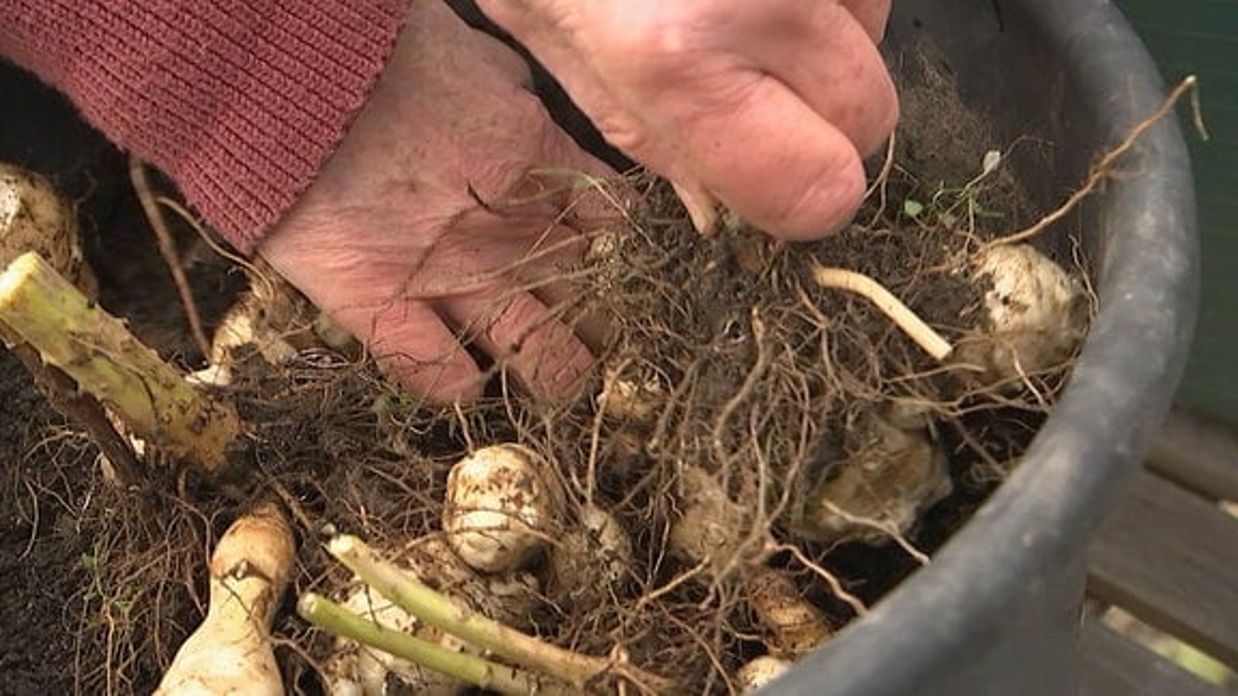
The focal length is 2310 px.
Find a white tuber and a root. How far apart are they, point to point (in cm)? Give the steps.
White tuber: at (875, 486), depth ≈ 67.0 cm
Root: at (1105, 166), depth ≈ 63.3 cm
Gap across the image ≈ 10.8 cm
Depth gap = 67.0 - 63.3 = 3.7 cm
Total distance = sqrt(gap across the image^2 + depth gap^2) = sqrt(10.8^2 + 3.7^2) = 11.4 cm
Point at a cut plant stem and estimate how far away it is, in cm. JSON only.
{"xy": [886, 308], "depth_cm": 64.4}
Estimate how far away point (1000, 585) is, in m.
0.529
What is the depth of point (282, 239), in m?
0.778
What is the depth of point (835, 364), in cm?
66.0
